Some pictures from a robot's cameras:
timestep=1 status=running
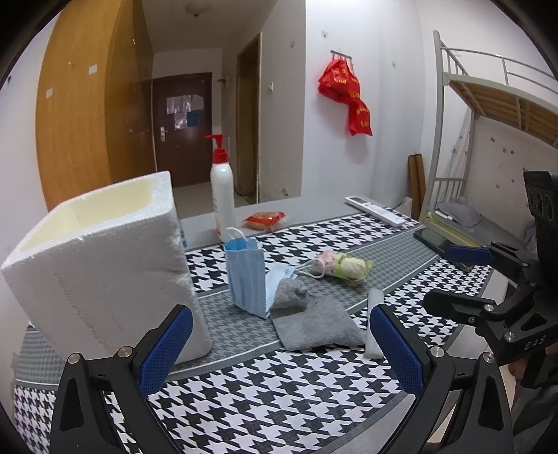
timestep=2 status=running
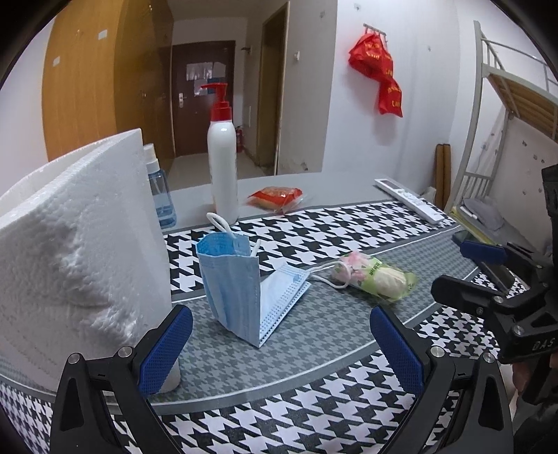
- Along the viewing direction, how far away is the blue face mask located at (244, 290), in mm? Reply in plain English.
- Approximately 138 mm.
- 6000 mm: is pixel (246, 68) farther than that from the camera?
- no
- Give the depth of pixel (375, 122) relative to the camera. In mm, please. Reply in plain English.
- Around 1239 mm.
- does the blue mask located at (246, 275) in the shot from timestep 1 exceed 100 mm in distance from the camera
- yes
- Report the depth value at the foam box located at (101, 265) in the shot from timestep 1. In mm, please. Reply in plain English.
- Somewhere near 105 mm.
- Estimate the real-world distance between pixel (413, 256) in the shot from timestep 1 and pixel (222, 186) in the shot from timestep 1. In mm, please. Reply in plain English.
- Approximately 378 mm.
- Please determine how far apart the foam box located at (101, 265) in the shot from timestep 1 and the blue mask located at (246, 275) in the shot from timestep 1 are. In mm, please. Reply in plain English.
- Around 149 mm.
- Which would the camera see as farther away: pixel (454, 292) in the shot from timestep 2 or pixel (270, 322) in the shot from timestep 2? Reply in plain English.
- Farther: pixel (270, 322) in the shot from timestep 2
